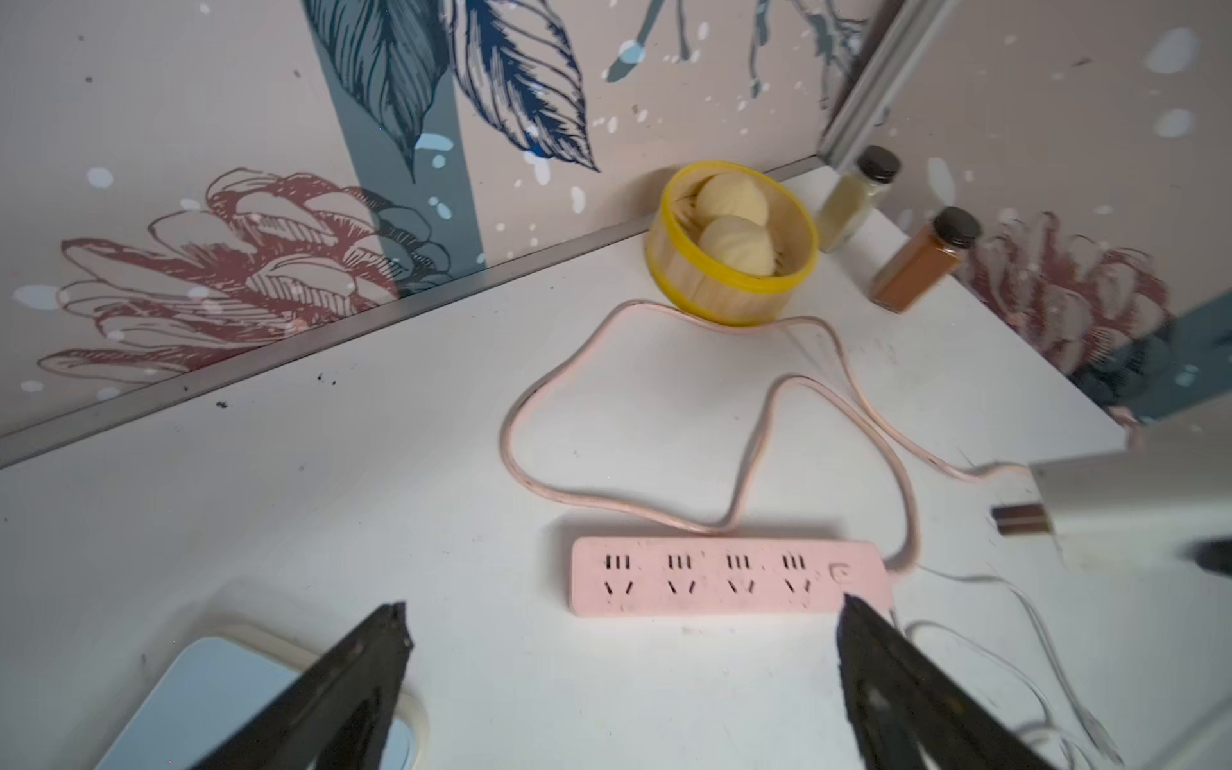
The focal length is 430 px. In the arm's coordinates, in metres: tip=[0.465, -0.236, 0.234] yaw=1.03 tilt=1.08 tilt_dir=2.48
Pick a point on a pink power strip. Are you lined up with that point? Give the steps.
Pink power strip: pixel (635, 575)
Spot straight below the gripper: (542, 669)
Gap right in the image ≈ 0.054 m
Gap up in the image ≈ 0.046 m
Image right, in the arm's axes = (cos(yaw), sin(yaw)) = (cos(1.03), sin(1.03)) = (0.515, 0.857)
Image up, in the arm's axes = (-sin(yaw), cos(yaw)) = (-0.857, 0.515)
Move = gap right × image right + gap up × image up = 0.054 × (0.515, 0.857) + 0.046 × (-0.857, 0.515) = (-0.012, 0.070) m
Goal = tip + move = (0.465, -0.236) + (-0.012, 0.070) = (0.453, -0.166) m
Distance to move = √((-0.012)² + 0.070²) = 0.071 m
Lined up (within 0.02 m)? 0.071 ≥ 0.02, so no
